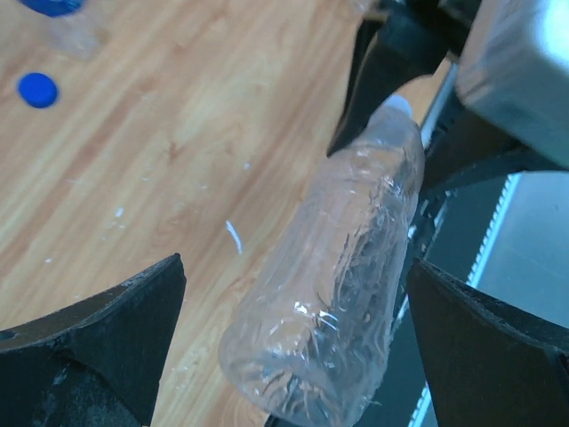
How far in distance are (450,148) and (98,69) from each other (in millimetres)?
335

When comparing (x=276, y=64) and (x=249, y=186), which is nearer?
(x=249, y=186)

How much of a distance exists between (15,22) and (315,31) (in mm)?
295

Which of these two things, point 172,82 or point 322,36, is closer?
point 172,82

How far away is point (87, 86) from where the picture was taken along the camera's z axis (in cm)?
37.2

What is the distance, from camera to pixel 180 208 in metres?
0.37

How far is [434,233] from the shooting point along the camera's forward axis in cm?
40.4

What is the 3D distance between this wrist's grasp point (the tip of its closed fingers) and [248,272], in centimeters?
22.3

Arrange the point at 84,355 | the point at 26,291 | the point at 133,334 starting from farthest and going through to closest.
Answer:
1. the point at 26,291
2. the point at 133,334
3. the point at 84,355

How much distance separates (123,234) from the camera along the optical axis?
0.35 metres

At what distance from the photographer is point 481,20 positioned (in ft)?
0.29

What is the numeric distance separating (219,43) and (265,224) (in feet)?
0.65

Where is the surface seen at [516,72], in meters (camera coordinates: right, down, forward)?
(0.046, -0.028, 0.074)

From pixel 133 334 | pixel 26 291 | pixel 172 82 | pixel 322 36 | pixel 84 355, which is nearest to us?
pixel 84 355

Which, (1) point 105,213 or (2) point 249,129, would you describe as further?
(2) point 249,129

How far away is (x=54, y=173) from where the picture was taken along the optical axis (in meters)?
0.35

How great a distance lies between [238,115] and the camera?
0.39m

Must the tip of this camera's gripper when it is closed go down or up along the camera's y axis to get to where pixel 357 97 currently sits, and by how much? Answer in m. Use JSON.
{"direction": "up", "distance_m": 0.073}

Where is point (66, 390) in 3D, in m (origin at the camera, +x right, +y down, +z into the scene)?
(-0.041, 0.033, 0.073)

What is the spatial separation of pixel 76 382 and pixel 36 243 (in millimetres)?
315

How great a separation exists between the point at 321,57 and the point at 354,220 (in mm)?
302

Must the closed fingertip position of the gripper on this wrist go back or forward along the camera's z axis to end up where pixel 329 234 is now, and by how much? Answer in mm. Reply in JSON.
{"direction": "forward", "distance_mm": 23}

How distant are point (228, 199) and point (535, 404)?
0.33 metres

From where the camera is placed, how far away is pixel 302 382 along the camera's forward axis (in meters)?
0.14

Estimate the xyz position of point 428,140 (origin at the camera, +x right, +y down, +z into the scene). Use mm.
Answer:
(164, -82, 429)

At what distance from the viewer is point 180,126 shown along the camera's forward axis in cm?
38.1

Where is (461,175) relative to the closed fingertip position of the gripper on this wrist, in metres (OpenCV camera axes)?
(0.087, -0.038, 0.045)
